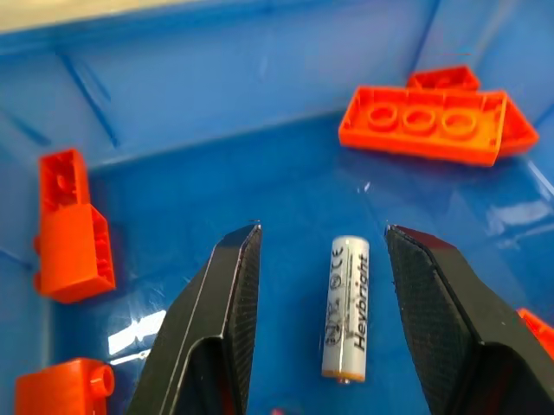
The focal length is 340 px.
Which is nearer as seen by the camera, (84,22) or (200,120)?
(84,22)

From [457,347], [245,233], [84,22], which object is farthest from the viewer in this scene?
[84,22]

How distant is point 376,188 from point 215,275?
0.11m

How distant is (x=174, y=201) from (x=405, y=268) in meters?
0.11

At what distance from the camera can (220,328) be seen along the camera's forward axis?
0.201ft

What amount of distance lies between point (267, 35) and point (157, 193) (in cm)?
8.5

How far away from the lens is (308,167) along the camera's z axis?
6.54 inches

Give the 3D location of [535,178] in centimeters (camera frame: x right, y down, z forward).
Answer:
(12.3, -1.3, 15.8)

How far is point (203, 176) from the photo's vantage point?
0.16m

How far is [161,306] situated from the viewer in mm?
133

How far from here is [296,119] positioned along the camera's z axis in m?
0.18

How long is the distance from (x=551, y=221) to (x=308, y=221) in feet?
0.35

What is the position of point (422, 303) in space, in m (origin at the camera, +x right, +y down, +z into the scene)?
(0.034, 0.022, 0.077)

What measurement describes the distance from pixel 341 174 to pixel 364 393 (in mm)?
93

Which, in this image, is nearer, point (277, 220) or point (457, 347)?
point (457, 347)

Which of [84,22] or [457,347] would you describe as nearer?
[457,347]

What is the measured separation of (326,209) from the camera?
154 mm

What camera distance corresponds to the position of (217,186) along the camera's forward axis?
6.32 inches

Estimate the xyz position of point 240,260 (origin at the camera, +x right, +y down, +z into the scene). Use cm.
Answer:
(-0.7, 1.2, 7.7)

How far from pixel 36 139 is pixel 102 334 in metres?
0.09

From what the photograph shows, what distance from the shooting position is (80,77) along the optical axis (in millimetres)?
131

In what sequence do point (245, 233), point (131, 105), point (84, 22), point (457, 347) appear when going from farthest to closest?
point (131, 105), point (84, 22), point (245, 233), point (457, 347)

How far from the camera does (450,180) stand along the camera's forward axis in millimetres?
162
